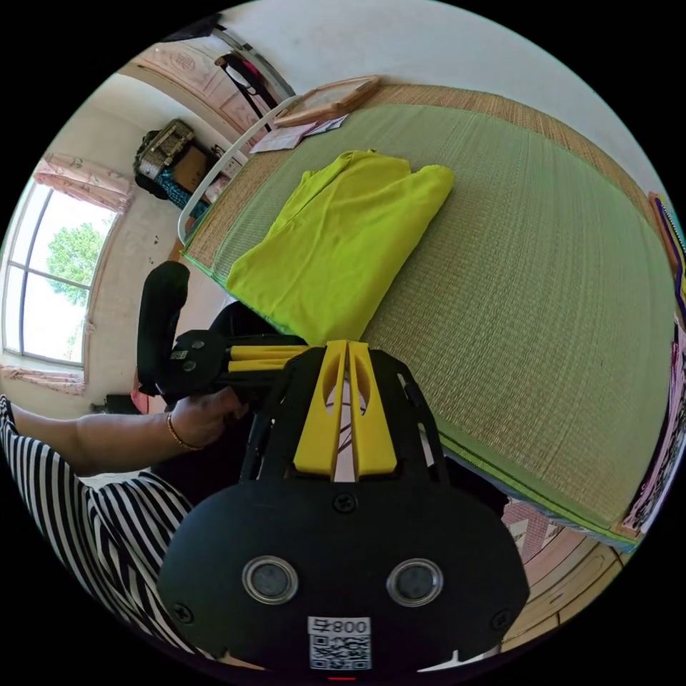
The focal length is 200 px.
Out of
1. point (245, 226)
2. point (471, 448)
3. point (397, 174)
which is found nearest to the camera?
point (471, 448)

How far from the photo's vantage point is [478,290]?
0.276 m

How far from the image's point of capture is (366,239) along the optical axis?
320 millimetres

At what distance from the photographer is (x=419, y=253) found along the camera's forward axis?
32.0 cm

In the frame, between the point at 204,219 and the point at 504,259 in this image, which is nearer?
the point at 504,259

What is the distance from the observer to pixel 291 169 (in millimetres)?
498

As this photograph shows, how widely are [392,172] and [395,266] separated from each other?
0.816 ft

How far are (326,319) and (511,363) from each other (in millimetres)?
304

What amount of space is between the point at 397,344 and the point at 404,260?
0.472 ft

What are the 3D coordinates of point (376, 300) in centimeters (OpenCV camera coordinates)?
(5.0, -7.7, 31.9)

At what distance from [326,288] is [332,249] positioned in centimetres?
7.9

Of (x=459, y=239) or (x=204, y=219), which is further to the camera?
(x=204, y=219)

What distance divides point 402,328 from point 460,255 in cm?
17.0

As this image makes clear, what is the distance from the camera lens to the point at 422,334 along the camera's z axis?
0.982 ft

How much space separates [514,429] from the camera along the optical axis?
223 mm

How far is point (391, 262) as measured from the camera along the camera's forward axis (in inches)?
12.03

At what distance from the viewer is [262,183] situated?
1.766 feet

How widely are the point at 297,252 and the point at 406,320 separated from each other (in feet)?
0.823

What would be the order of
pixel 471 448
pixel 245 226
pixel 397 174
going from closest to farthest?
pixel 471 448 → pixel 397 174 → pixel 245 226

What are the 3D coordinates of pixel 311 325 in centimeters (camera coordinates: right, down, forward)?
(-5.8, -3.8, 34.3)

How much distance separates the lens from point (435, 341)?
0.291 m

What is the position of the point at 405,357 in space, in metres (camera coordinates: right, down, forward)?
(0.093, 0.015, 0.302)

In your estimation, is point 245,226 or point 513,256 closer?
point 513,256
